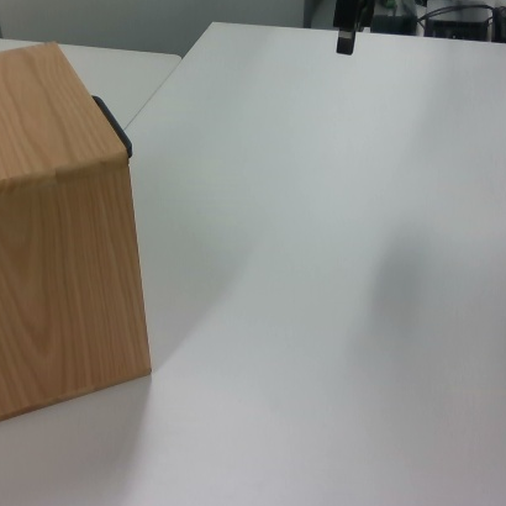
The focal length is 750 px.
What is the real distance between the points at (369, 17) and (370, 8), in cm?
1.4
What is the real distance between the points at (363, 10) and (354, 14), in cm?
3.3
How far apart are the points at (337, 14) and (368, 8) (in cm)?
12.2
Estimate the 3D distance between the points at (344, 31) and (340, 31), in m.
0.01
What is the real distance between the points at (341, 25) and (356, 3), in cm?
3.4
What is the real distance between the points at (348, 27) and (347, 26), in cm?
0.2
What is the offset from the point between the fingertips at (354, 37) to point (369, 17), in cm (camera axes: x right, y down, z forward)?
2.5, -3.2, 1.9
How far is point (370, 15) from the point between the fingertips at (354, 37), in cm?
4.7
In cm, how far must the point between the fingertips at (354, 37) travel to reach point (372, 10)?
5.0
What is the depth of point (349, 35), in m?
0.97
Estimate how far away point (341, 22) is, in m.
0.95
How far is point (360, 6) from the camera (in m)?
0.96
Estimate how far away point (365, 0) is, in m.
0.96
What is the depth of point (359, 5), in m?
0.96
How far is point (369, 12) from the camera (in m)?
1.05
